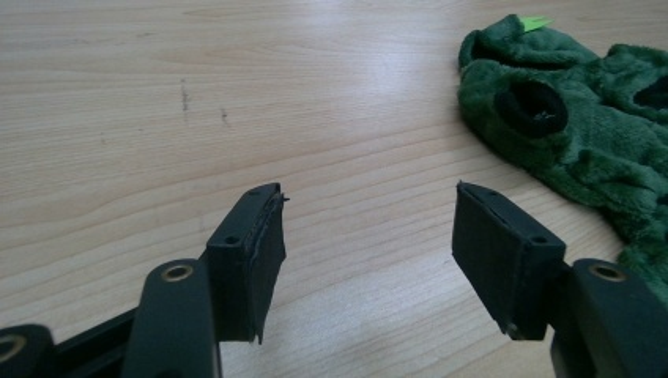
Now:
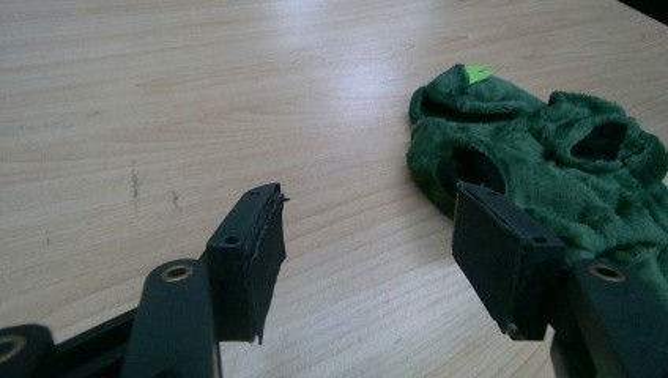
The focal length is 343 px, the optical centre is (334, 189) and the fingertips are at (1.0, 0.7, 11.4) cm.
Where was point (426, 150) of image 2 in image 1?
[479, 86]
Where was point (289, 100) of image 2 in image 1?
[336, 38]
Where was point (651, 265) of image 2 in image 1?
out of view
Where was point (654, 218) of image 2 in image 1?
out of view
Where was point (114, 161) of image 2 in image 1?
[164, 78]
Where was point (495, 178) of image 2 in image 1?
[558, 108]
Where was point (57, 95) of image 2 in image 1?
[108, 15]
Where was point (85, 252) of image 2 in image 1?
[138, 154]
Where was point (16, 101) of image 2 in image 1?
[70, 18]
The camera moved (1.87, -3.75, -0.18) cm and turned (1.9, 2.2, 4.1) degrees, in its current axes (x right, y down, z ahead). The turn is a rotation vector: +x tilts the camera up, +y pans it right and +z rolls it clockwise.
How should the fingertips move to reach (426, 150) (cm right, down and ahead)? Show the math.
Match in image 1: (479, 86)
Lens distortion: small
Without the rotation = (479, 86) rotated by (-1.9, -2.2, -4.1) degrees = (455, 90)
Disparity in y = 90 − 150 = -60 px
Pixels from centre = 90 − 189 = -99 px
Depth = (focal length × move down − pixels from centre × move ahead) ÷ disparity = (343 × (-3.75) − (-99) × (-0.18)) ÷ (-60) = (-1286.25 − 17.82) ÷ (-60) = -1304.07 ÷ (-60) = 21.7 cm
Right of the camera = (x − centre x) × depth ÷ focal length = (426 − 334) × 21.7 ÷ 343 = 5.8 cm
Down from the camera = (y − centre y) × depth ÷ focal length = (150 − 189) × 21.7 ÷ 343 = -2.5 cm
From the fingertips = (right, down, depth) − fingertips = (5.8, -2.5, 21.7) − (1.0, 0.7, 11.4) = (4.8, -3.2, 10.3) cm
Would closing now pinch that exact spot? no
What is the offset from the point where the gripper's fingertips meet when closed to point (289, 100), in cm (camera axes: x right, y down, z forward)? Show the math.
Match in image 1: (336, 38)
Lens distortion: small
Without the rotation = (336, 38) rotated by (-1.9, -2.2, -4.1) degrees = (313, 52)
Disparity in y = 52 − 100 = -48 px
Pixels from centre = 52 − 189 = -137 px
Depth = (focal length × move down − pixels from centre × move ahead) ÷ disparity = (343 × (-3.75) − (-137) × (-0.18)) ÷ (-48) = (-1286.25 − 24.66) ÷ (-48) = -1310.91 ÷ (-48) = 27.3 cm
Right of the camera = (x − centre x) × depth ÷ focal length = (289 − 334) × 27.3 ÷ 343 = -3.6 cm
Down from the camera = (y − centre y) × depth ÷ focal length = (100 − 189) × 27.3 ÷ 343 = -7.1 cm
From the fingertips = (right, down, depth) − fingertips = (-3.6, -7.1, 27.3) − (1.0, 0.7, 11.4) = (-4.6, -7.8, 15.9) cm
Would closing now pinch that exact spot? no
